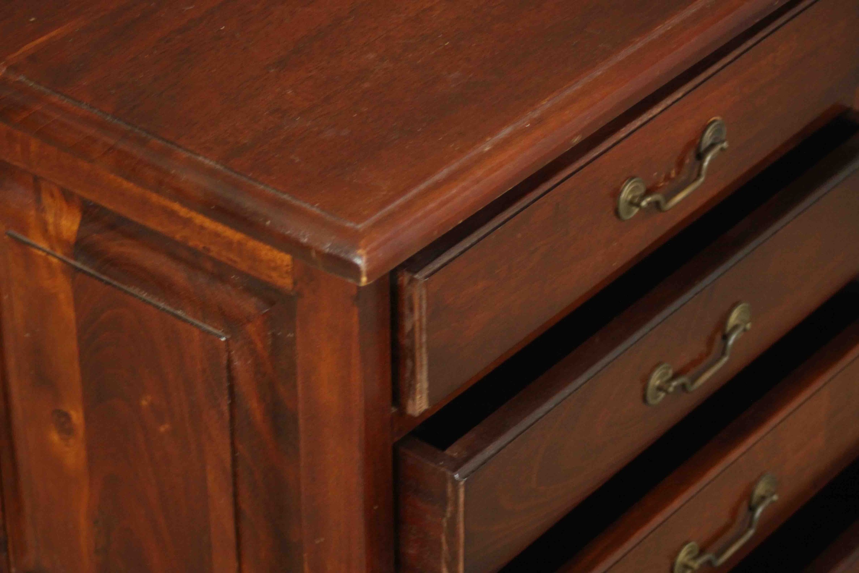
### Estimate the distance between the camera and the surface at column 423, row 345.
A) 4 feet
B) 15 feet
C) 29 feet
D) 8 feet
A

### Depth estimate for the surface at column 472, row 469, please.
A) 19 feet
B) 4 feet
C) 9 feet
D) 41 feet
B

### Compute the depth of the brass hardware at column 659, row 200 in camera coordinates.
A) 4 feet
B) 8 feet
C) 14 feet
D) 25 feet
A

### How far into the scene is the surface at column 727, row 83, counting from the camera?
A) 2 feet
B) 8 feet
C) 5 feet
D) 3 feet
C

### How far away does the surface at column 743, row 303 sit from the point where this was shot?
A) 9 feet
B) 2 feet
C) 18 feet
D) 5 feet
D

